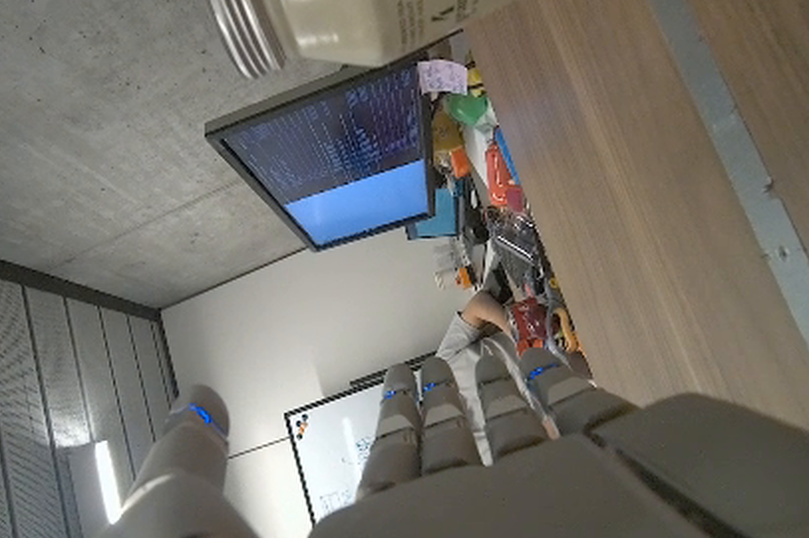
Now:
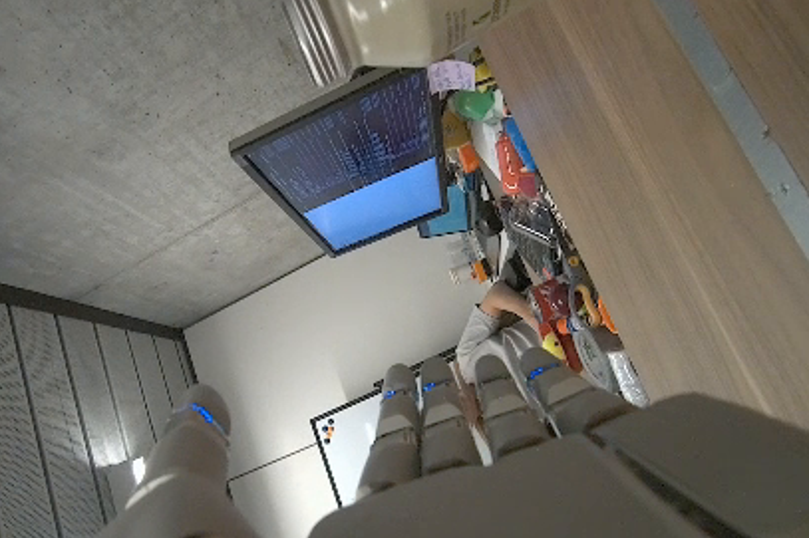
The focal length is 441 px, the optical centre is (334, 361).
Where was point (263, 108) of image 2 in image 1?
[252, 89]
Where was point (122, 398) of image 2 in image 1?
[90, 379]
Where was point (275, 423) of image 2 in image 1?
[248, 415]
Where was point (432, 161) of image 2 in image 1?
[420, 163]
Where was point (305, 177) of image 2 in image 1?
[286, 168]
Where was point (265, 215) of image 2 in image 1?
[250, 201]
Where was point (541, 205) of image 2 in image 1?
[526, 221]
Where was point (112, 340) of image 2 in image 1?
[83, 317]
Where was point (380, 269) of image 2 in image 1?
[366, 265]
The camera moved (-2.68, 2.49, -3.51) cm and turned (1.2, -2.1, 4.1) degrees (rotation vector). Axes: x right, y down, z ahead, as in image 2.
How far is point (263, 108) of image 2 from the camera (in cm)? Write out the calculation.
Same point in image 1: (252, 89)
Lens distortion: small, but non-square pixels can throw off triangulation
Estimated depth ≈ 135.4 cm
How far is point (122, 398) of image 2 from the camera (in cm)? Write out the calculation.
Same point in image 1: (90, 379)
Lens distortion: small
With the camera's turn undone = (90, 379) rotated by (-1.2, 2.1, -4.1) degrees = (113, 404)
Disparity in x = 113 − 122 = -9 px, too small to triangulate
Estimated depth ≈ 201.7 cm
